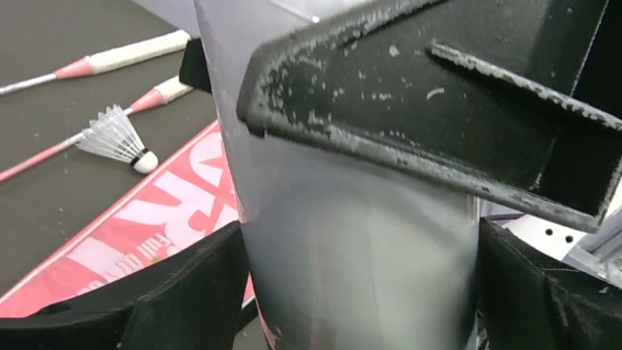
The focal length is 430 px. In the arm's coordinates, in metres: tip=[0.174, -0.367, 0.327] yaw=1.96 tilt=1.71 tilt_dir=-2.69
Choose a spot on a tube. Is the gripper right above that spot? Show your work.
Tube: pixel (351, 274)
Going straight down, the gripper lands: below the picture
Offset right in the picture: about -0.013 m
Offset up in the picture: about -0.041 m (measured parallel to the ground, though from here the point appears above the landing spot)
Picture right, in the arm's axes = (cos(yaw), sin(yaw)) = (cos(1.96), sin(1.96)) = (-0.379, 0.925)
Picture up, in the arm's axes = (-sin(yaw), cos(yaw)) = (-0.925, -0.379)
Move = offset right * picture right + offset up * picture up = -0.013 * (-0.379, 0.925) + (-0.041) * (-0.925, -0.379) = (0.043, 0.004) m
Target = tip + move = (0.174, -0.367) + (0.043, 0.004) = (0.217, -0.363) m
Distance to move = sqrt(0.043^2 + 0.004^2) = 0.043 m
Lined up (within 0.02 m)? 0.043 >= 0.02, so no
